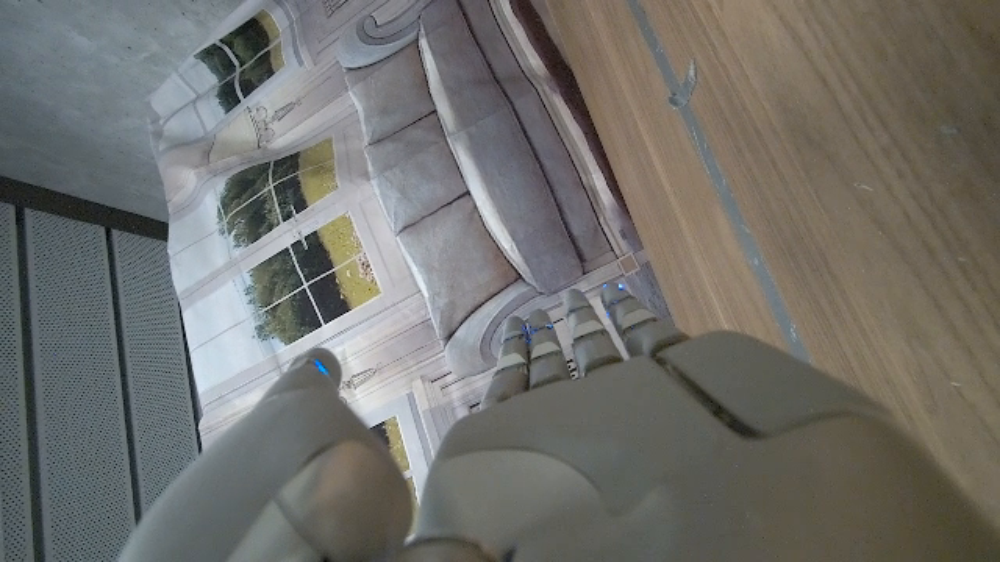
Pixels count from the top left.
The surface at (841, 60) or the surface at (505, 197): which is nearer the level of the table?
surface at (841, 60)
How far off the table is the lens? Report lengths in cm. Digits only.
13.8
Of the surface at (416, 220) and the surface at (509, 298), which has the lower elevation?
surface at (509, 298)
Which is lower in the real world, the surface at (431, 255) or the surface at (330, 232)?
surface at (431, 255)
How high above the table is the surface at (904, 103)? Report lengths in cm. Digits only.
0.0
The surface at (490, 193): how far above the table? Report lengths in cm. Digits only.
19.0
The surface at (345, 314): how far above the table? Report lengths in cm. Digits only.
49.9
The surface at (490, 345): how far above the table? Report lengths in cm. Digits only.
26.6
